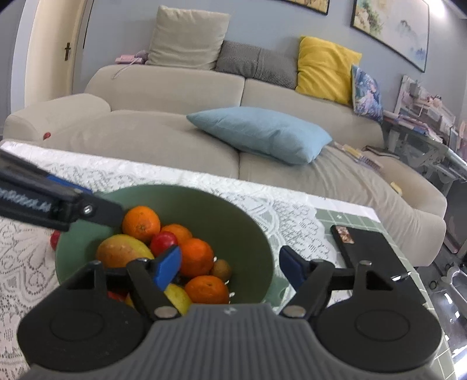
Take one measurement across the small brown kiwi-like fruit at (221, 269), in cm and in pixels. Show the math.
Physical span ≈ 2.3 cm
Edges: (213, 264), (231, 275)
Span in pixels = √((231 - 213)² + (275 - 264)²) = 21 px
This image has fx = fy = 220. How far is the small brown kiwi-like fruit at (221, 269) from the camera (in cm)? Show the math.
Distance = focal length × physical span / span in pixels = 220 × 2.3 / 21 = 24.1 cm
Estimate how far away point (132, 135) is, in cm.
63.8
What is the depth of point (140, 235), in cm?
22.5
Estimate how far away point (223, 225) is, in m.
0.26
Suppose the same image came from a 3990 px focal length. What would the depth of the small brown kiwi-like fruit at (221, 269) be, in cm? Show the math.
Distance = focal length × physical span / span in pixels = 3990 × 2.3 / 21 = 437.0 cm
